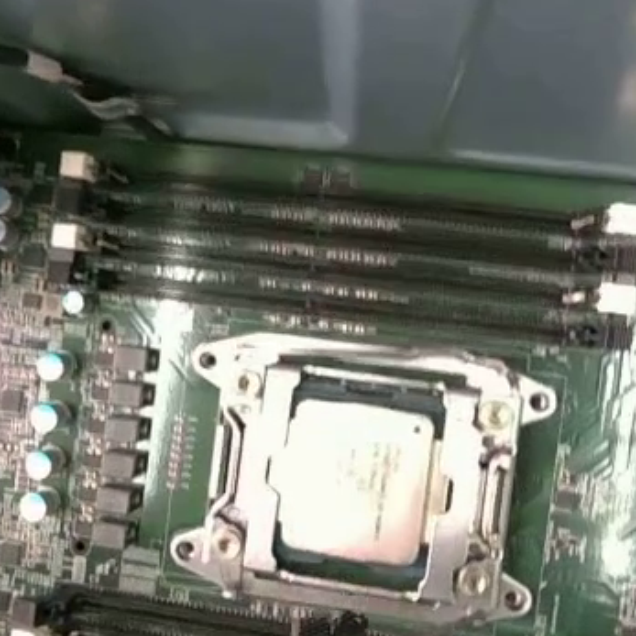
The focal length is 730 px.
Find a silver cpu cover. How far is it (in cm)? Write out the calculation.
Pixel: (363, 464)
Endpoints: (216, 458), (511, 496)
Span in the image = √((511 - 216)² + (496 - 458)²) = 297 px
Real span ≈ 8.2 cm
Depth = focal length × real span / span in the image = 730 × 8.2 / 297 = 20.2 cm
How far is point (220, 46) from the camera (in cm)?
15.4
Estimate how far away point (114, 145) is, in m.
0.217
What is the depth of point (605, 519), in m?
0.200
